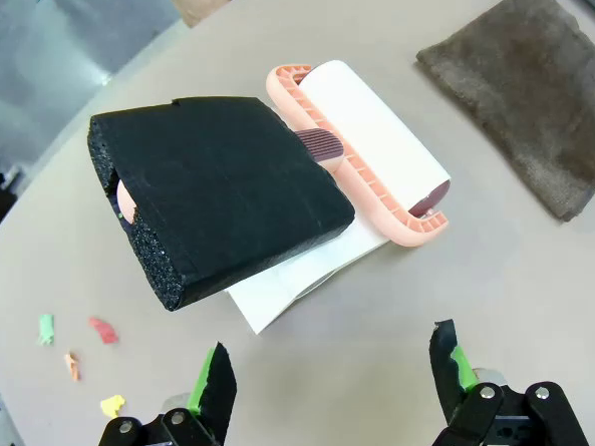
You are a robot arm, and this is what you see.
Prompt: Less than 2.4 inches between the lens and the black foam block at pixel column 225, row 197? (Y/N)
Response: N

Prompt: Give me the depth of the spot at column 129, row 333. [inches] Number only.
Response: 10.2

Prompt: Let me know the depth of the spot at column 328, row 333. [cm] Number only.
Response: 23.4

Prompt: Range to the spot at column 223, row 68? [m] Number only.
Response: 0.285

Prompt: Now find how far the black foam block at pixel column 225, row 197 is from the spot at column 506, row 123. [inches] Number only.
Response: 8.3

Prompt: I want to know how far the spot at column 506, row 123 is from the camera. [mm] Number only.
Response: 224

